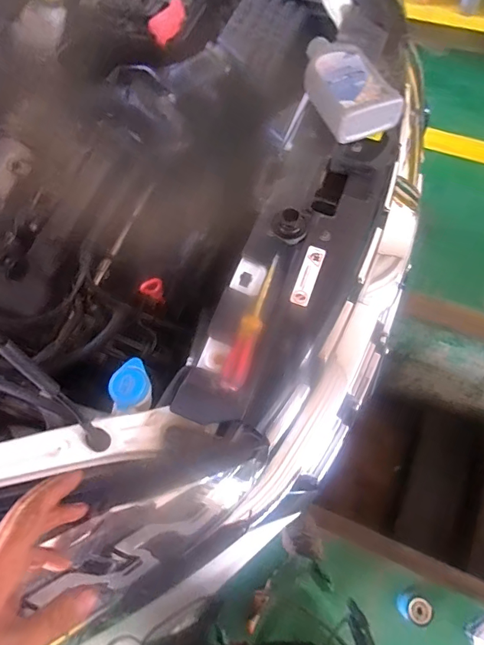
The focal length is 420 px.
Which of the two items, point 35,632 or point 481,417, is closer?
point 35,632

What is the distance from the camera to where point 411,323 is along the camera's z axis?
5.464 ft

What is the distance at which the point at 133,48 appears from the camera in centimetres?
85.9

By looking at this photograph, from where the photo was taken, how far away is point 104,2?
2.832 ft

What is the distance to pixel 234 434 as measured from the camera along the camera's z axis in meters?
0.539

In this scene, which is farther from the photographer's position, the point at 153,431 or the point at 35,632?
the point at 153,431

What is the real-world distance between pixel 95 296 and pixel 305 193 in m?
0.413

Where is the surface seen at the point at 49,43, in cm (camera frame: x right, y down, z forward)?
(-43.9, -63.6, 94.9)

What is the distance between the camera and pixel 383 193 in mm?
683

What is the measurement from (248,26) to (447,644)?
1605 millimetres

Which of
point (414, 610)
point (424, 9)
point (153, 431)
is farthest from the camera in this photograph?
point (424, 9)

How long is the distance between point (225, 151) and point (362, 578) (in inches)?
51.29

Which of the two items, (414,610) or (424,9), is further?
(424,9)

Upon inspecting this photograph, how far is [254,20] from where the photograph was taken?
2.835 ft

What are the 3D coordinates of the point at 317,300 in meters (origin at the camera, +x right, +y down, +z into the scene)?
(0.111, -0.031, 0.609)

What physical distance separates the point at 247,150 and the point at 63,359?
0.550 m

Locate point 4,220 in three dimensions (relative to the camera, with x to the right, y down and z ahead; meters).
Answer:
(-0.445, -0.192, 0.780)

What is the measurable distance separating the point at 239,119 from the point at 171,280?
1.167 feet

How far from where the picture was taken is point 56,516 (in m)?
0.367

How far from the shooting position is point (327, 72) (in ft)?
2.283

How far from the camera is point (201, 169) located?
87.2cm

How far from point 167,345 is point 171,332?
1.12 inches

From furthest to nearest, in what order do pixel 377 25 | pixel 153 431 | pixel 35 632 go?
pixel 377 25 > pixel 153 431 > pixel 35 632
